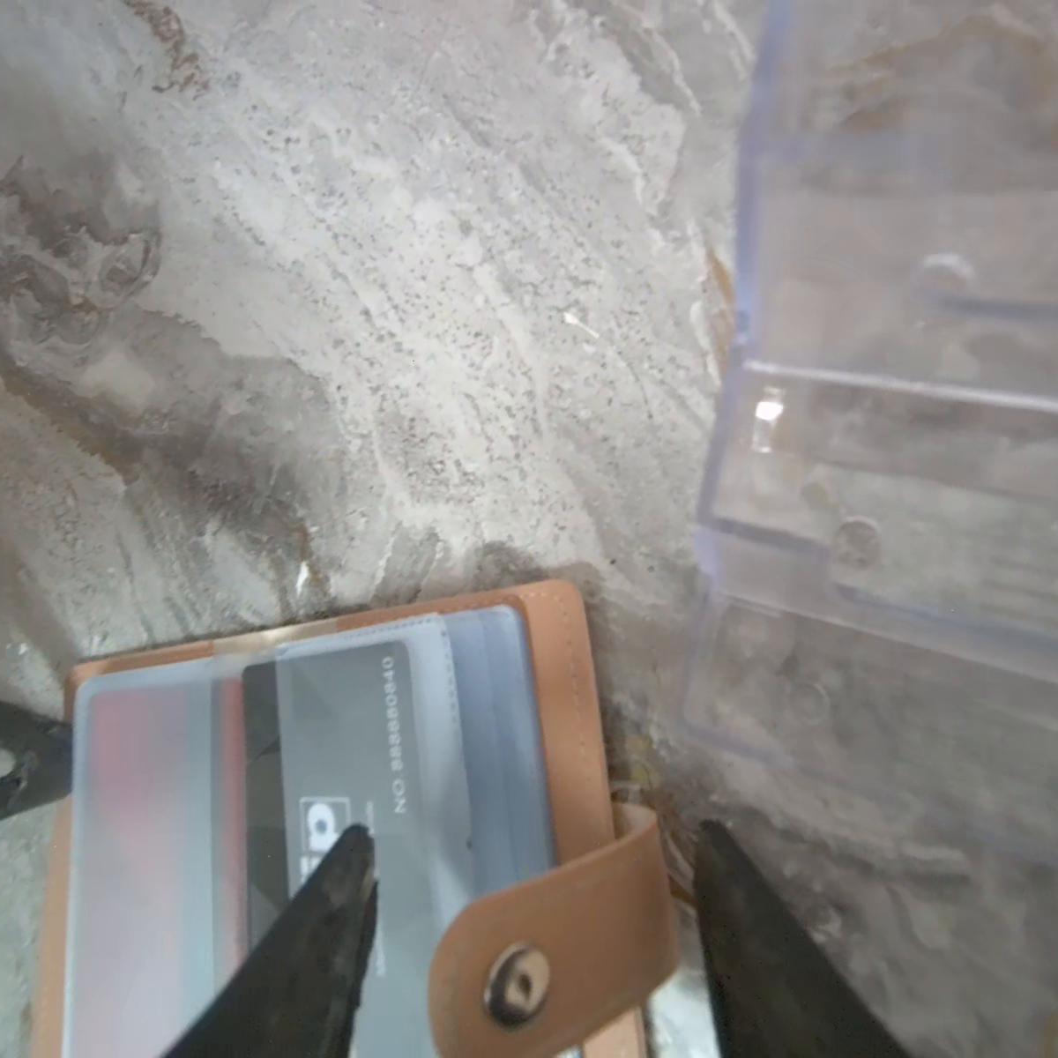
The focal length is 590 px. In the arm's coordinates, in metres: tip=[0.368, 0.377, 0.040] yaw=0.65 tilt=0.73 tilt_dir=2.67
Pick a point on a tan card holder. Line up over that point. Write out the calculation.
Tan card holder: pixel (564, 698)
Going straight down, the gripper lands at: (541, 859)
Gap right in the picture: about -0.004 m
Gap up in the picture: about 0.022 m
Picture right, in the arm's axes = (cos(yaw), sin(yaw)) = (cos(0.65), sin(0.65)) = (0.796, 0.605)
Picture up, in the arm's axes = (-sin(yaw), cos(yaw)) = (-0.605, 0.796)
Move = gap right * picture right + gap up * picture up = -0.004 * (0.796, 0.605) + 0.022 * (-0.605, 0.796) = (-0.016, 0.015) m
New position = tip + move = (0.368, 0.377) + (-0.016, 0.015) = (0.352, 0.392) m
Distance to move = sqrt((-0.016)^2 + 0.015^2) = 0.022 m
Already lined up (within 0.02 m)? 0.022 >= 0.02, so no
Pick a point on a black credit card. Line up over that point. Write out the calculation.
Black credit card: pixel (329, 731)
Going straight down, the gripper lands at: (541, 859)
Gap right in the picture: about -0.055 m
Gap up in the picture: about 0.013 m
Picture right, in the arm's axes = (cos(yaw), sin(yaw)) = (cos(0.65), sin(0.65)) = (0.796, 0.605)
Picture up, in the arm's axes = (-sin(yaw), cos(yaw)) = (-0.605, 0.796)
Move = gap right * picture right + gap up * picture up = -0.055 * (0.796, 0.605) + 0.013 * (-0.605, 0.796) = (-0.052, -0.023) m
New position = tip + move = (0.368, 0.377) + (-0.052, -0.023) = (0.316, 0.354) m
Distance to move = sqrt((-0.052)^2 + (-0.023)^2) = 0.057 m
Already lined up (within 0.02 m)? 0.057 >= 0.02, so no
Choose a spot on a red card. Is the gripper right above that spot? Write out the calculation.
Red card: pixel (145, 806)
Going straight down, the gripper lands at: (541, 859)
Gap right in the picture: about -0.113 m
Gap up in the picture: about -0.007 m, ignoring height (the point only appears above the landing spot because of the viewpoint)
Picture right, in the arm's axes = (cos(yaw), sin(yaw)) = (cos(0.65), sin(0.65)) = (0.796, 0.605)
Picture up, in the arm's axes = (-sin(yaw), cos(yaw)) = (-0.605, 0.796)
Move = gap right * picture right + gap up * picture up = -0.113 * (0.796, 0.605) + (-0.007) * (-0.605, 0.796) = (-0.086, -0.074) m
New position = tip + move = (0.368, 0.377) + (-0.086, -0.074) = (0.282, 0.303) m
Distance to move = sqrt((-0.086)^2 + (-0.074)^2) = 0.113 m
Lined up (within 0.02 m)? 0.113 >= 0.02, so no
